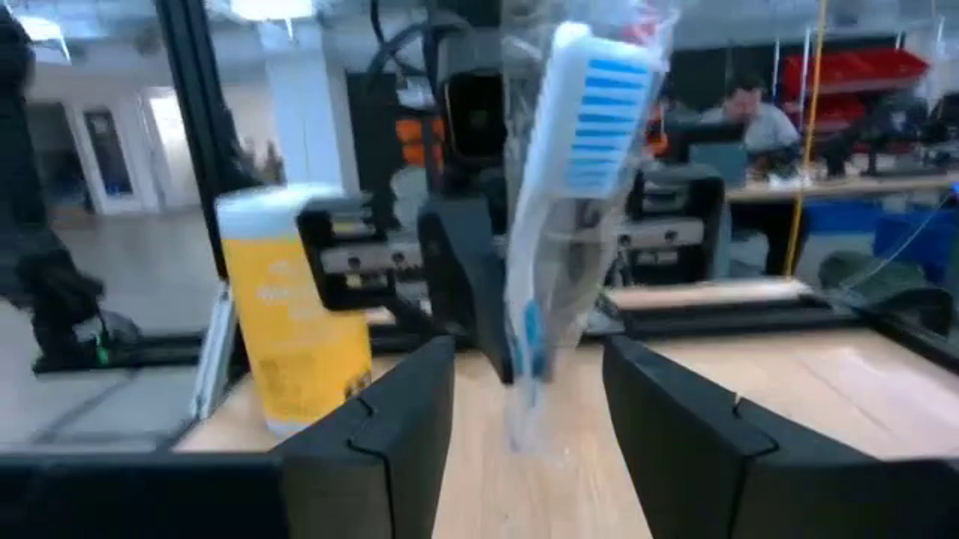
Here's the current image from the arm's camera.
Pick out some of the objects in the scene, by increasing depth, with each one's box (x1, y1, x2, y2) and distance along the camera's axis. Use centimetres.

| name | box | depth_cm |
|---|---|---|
| blue plastic bin | [872, 211, 959, 284] | 252.5 |
| blue plastic bin | [805, 201, 883, 235] | 327.2 |
| red plastic bin | [782, 48, 929, 97] | 350.7 |

